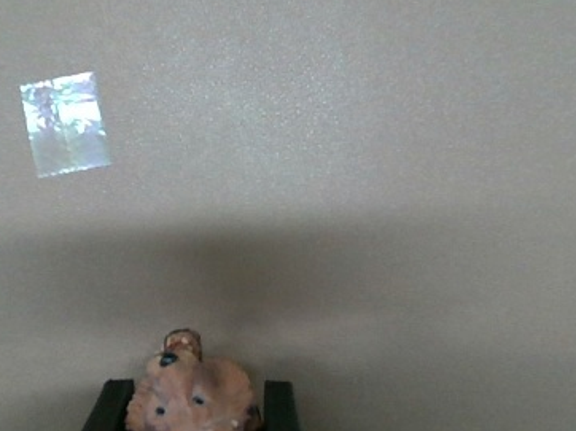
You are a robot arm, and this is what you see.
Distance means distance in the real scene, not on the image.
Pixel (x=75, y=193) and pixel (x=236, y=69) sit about six centimetres from each other.
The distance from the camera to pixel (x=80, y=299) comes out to nineteen centimetres.
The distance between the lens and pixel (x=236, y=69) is nineteen centimetres.
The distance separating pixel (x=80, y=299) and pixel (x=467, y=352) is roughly twelve centimetres.
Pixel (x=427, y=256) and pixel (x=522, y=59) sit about seven centimetres from each other.
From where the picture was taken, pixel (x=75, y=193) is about nineteen centimetres away.
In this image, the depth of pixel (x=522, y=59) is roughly nineteen centimetres.
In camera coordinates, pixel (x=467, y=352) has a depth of twenty centimetres.
